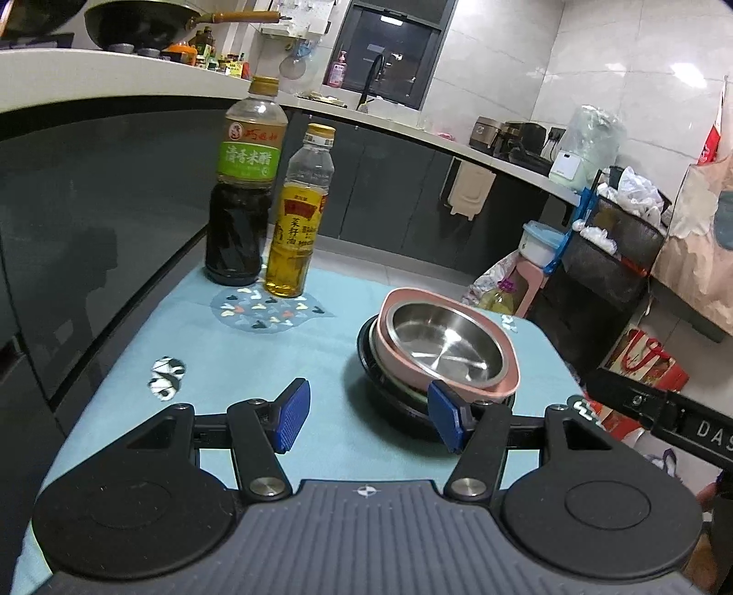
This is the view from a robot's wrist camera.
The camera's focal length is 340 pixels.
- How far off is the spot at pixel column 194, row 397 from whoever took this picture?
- 10 inches
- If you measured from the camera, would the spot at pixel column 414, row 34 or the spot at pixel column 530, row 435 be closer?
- the spot at pixel column 530, row 435
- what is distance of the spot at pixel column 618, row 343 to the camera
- 41 inches
